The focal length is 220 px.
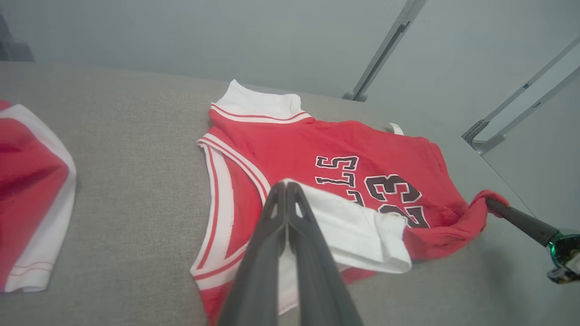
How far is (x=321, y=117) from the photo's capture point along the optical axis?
410 millimetres

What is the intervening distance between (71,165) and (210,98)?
8.09 inches

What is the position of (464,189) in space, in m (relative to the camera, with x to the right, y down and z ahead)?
(0.350, 0.030, 0.439)

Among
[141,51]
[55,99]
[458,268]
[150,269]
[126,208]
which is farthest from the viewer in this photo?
[141,51]

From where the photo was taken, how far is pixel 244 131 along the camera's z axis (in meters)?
0.293

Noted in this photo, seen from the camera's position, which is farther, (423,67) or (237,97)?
(423,67)

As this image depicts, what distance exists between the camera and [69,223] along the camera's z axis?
169 millimetres

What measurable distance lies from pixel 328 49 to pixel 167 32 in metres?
0.453

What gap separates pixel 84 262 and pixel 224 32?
60.4 cm

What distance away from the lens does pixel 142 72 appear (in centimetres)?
33.3

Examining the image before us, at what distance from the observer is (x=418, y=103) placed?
40.56 inches

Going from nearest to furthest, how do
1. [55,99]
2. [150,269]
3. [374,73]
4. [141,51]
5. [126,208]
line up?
[150,269], [126,208], [55,99], [141,51], [374,73]

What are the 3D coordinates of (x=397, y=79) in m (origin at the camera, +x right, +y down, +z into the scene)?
(0.427, -0.380, 0.878)

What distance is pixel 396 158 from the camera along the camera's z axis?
1.242ft

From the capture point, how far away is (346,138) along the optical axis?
0.365m

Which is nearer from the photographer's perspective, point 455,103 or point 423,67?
point 423,67

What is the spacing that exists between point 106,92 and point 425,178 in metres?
0.489

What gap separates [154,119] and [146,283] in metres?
0.192

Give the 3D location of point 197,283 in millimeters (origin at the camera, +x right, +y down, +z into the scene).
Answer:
(-74, 87, 176)

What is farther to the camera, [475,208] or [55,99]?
[475,208]

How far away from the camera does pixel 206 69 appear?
63.5 centimetres

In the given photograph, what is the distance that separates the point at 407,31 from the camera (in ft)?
2.361

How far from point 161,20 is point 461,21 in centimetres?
94.8
